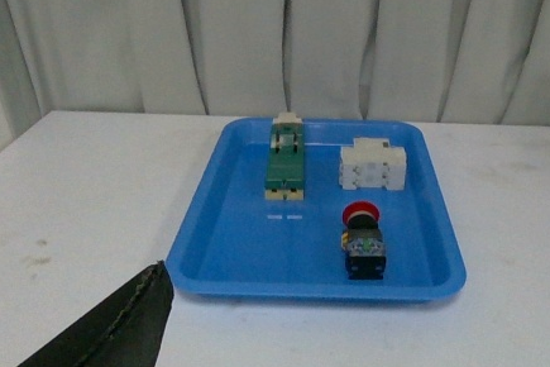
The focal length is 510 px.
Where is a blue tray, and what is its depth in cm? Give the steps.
Location: (247, 256)
Edge pixels: (190, 206), (446, 212)
Span in the image = sqrt((446 - 190)**2 + (212 - 206)**2) = 256 px
True span ~ 25.9 cm
Distance = focal length * true span / span in the image = 510 * 25.9 / 256 = 51.6 cm
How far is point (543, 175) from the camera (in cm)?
63.7
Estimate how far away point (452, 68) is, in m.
0.709
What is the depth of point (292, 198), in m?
0.569
